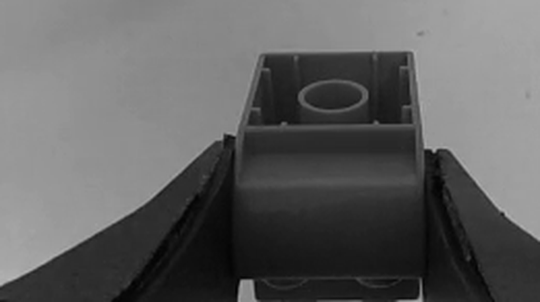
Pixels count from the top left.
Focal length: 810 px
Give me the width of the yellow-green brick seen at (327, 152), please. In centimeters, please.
Probably around 3 centimetres.
